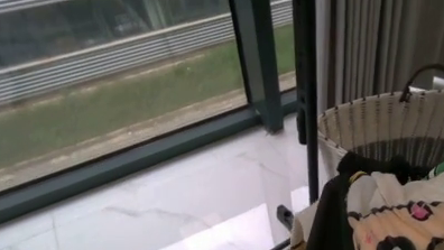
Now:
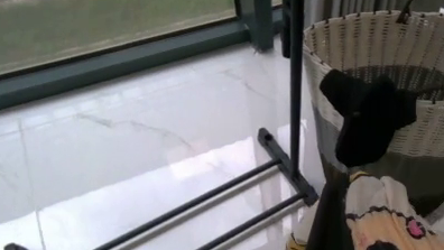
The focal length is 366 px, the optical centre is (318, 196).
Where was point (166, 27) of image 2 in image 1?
[185, 120]
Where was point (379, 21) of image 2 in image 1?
[383, 103]
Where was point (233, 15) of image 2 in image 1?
[245, 102]
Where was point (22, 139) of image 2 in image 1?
[56, 236]
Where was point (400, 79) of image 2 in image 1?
[408, 149]
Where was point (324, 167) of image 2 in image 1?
hidden
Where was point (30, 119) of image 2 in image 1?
[64, 216]
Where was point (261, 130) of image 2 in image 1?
[280, 207]
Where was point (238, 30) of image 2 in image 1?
[250, 116]
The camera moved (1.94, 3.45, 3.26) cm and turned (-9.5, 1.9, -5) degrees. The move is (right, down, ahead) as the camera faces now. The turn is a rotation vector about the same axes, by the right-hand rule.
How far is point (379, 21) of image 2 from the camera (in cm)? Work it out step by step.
In image 1: (383, 103)
Lens distortion: small
Without the rotation = (383, 103) rotated by (9.5, -1.9, 5) degrees = (385, 42)
Shift in y = 42 - 21 = 21 px
Pixels from centre = 42 - 196 = -154 px
Depth = (focal length * move down - pixels from centre * move ahead) / shift = (366 * 3.45 - (-154) * 3.26) / 21 = (1262.7 - (-502.04)) / 21 = 1764.74 / 21 = 84.0 cm
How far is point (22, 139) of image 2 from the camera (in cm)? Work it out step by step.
In image 1: (56, 236)
Lens distortion: small
Without the rotation = (56, 236) rotated by (9.5, -1.9, 5) degrees = (37, 151)
Shift in x = 37 - 22 = 15 px
Pixels from centre = 37 - 318 = -281 px
Depth = (focal length * move right - pixels from centre * move ahead) / shift = (366 * 1.94 - (-281) * 3.26) / 15 = (710.04 - (-916.06)) / 15 = 1626.1 / 15 = 108.4 cm
